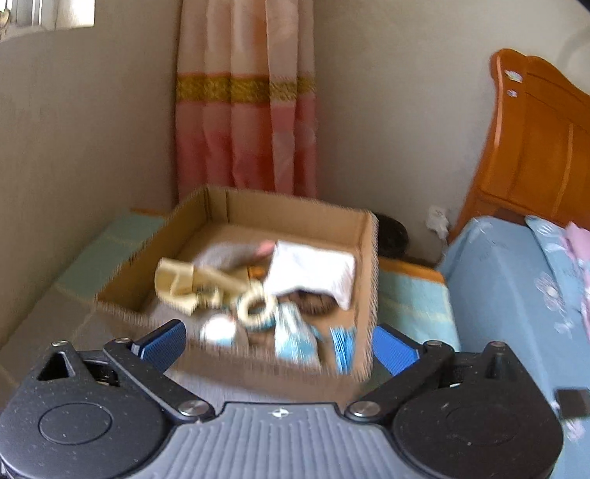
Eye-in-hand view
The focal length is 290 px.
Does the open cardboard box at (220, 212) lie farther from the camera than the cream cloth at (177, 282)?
yes
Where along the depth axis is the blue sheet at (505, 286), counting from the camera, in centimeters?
60.2
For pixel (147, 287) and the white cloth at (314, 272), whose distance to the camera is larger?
white cloth at (314, 272)
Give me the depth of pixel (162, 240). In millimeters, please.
327
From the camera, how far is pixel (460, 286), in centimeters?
83.3
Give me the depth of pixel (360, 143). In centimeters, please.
98.5
